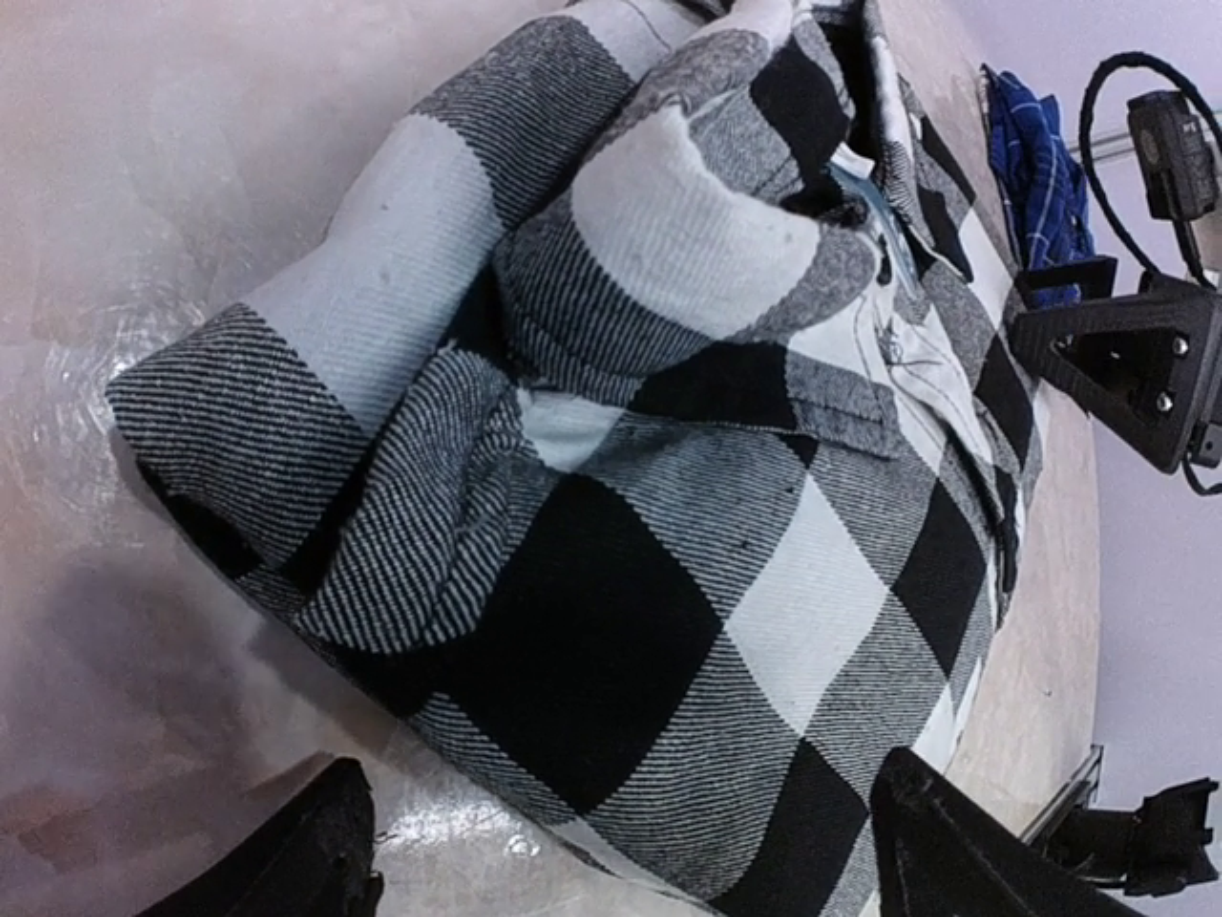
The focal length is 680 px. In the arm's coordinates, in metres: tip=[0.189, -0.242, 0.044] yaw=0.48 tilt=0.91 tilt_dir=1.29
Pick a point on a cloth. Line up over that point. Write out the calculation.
Cloth: pixel (600, 449)
Where the gripper would land: (621, 793)
Offset right in the picture ≈ -0.003 m
Offset up in the picture ≈ 0.053 m
Picture right, in the arm's axes = (cos(yaw), sin(yaw)) = (cos(0.48), sin(0.48)) = (0.887, 0.462)
Picture up, in the arm's axes = (-sin(yaw), cos(yaw)) = (-0.462, 0.887)
Move = offset right × picture right + offset up × picture up = -0.003 × (0.887, 0.462) + 0.053 × (-0.462, 0.887) = (-0.027, 0.046) m
Goal = tip + move = (0.189, -0.242) + (-0.027, 0.046) = (0.162, -0.196) m
Length of the move = √((-0.027)² + 0.046²) = 0.053 m
Lined up to begin with (within 0.02 m)? 0.053 ≥ 0.02, so no
